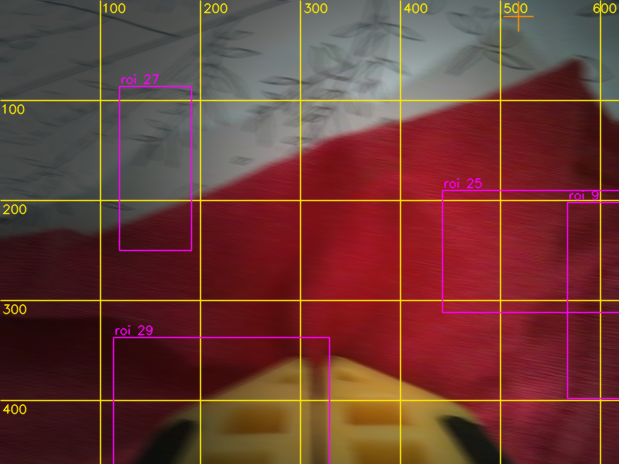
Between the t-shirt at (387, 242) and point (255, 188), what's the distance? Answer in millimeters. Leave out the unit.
33
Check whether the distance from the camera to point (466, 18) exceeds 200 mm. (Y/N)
N
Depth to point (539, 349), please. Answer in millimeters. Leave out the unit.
92
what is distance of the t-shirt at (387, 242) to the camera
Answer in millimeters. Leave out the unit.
90
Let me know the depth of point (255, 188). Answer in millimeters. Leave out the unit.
86
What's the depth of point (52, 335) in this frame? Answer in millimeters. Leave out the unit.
90
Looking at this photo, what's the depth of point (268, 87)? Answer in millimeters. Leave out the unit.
91
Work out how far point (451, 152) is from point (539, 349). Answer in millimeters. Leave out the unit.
53
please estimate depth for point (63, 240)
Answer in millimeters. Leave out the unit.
90
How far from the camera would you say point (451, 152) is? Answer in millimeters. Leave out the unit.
88
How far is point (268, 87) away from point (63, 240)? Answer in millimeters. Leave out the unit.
62
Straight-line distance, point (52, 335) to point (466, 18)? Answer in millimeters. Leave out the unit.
125
